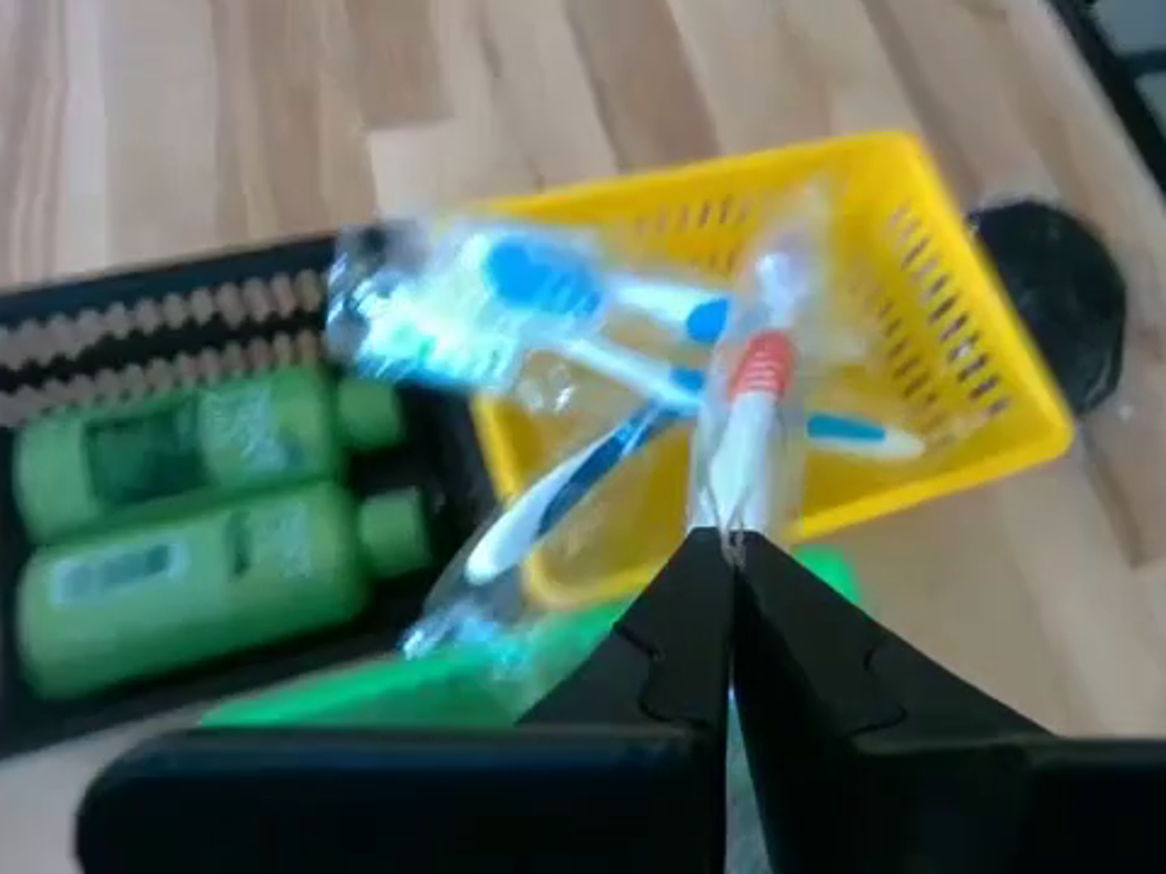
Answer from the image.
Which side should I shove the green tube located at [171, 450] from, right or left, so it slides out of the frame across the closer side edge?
Right
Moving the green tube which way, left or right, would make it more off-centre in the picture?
Left
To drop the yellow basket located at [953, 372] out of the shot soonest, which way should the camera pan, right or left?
Left
